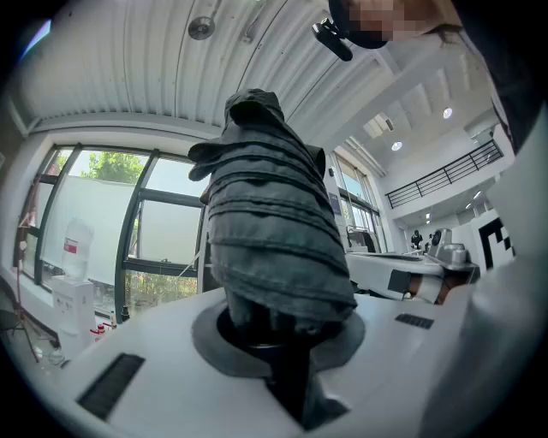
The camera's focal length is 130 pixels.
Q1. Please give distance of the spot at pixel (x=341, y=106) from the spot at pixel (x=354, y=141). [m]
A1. roughly 3.19 m

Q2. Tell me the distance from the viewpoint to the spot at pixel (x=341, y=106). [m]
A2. roughly 1.20 m

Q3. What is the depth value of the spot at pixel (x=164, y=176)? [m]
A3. roughly 1.41 m

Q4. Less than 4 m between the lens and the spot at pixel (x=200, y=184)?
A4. yes

